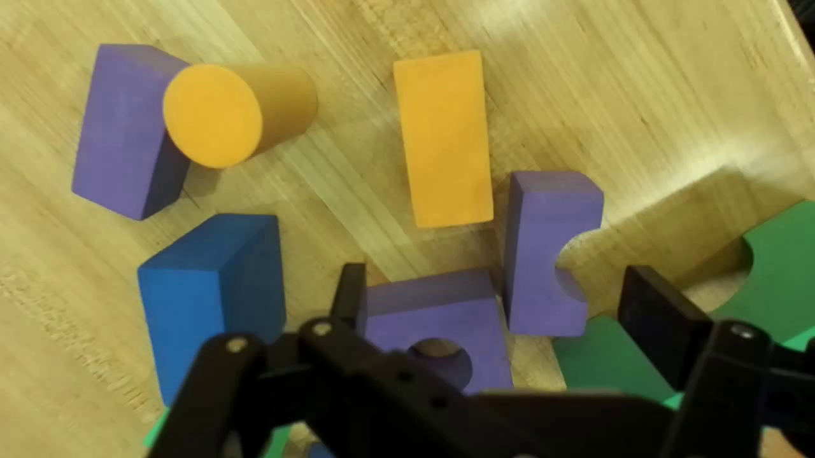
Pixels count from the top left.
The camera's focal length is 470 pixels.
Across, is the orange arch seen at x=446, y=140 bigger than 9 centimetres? Nope.
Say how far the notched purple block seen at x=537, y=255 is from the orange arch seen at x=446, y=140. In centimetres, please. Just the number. 7
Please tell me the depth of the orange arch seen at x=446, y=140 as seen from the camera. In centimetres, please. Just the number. 21
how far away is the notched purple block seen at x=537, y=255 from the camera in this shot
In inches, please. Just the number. 9
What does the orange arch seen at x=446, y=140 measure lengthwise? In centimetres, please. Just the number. 8
